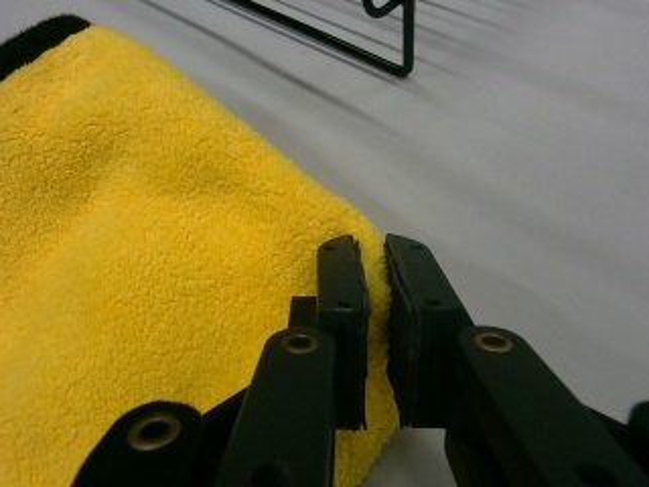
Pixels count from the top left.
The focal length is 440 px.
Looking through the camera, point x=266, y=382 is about 5.8 centimetres away.
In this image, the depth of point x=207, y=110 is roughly 12.1 centimetres.
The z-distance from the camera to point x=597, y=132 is 15.4 centimetres.
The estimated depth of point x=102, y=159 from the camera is 12.2 centimetres.
